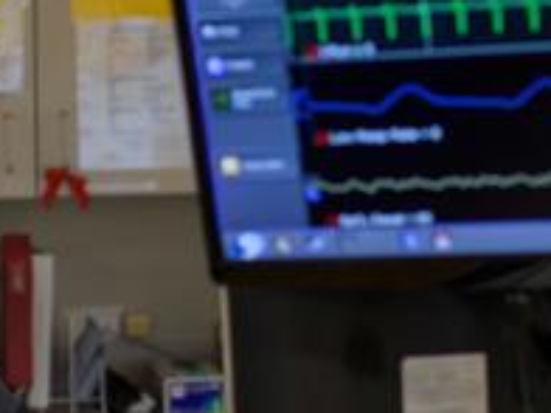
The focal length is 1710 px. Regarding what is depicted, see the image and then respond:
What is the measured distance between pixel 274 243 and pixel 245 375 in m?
0.12

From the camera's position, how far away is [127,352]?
14.0 ft

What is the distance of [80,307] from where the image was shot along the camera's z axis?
4328 millimetres

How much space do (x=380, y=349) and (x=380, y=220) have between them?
0.42ft

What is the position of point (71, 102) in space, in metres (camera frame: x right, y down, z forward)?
(-0.48, -0.25, 4.07)

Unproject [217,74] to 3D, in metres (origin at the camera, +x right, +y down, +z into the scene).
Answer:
(-0.04, -0.10, 1.26)

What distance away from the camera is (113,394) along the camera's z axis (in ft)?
13.5

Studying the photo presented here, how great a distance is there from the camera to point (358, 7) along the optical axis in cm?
123

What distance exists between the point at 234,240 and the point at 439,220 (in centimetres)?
16

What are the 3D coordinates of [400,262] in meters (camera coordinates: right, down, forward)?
(0.09, 0.04, 1.25)

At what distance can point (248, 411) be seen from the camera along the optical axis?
1.34m

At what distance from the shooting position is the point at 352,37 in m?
1.23

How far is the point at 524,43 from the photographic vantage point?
121 cm

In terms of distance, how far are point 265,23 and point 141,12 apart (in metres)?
2.91

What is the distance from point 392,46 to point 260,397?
0.30m

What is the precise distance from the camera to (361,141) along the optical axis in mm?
1247

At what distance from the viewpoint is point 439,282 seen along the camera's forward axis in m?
1.26
